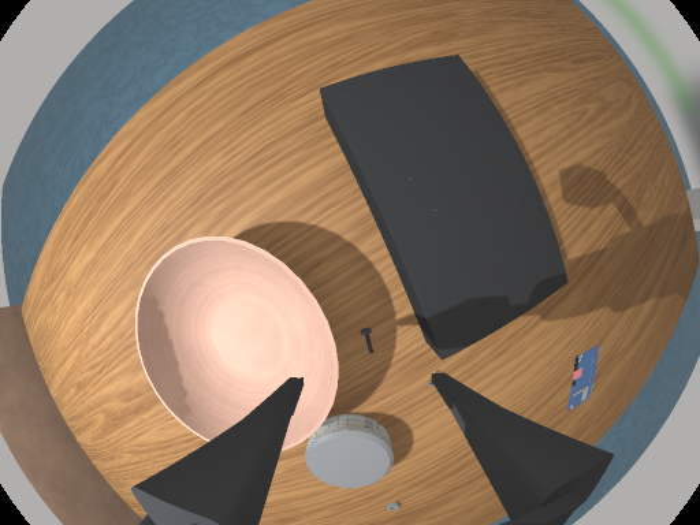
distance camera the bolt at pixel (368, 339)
218 mm.

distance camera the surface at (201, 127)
225 mm.

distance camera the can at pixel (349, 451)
190 mm.

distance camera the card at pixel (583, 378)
219 mm.

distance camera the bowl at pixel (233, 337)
222 mm.

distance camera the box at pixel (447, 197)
173 mm.

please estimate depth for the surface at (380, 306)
224 mm.

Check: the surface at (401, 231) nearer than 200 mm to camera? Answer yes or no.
Yes.

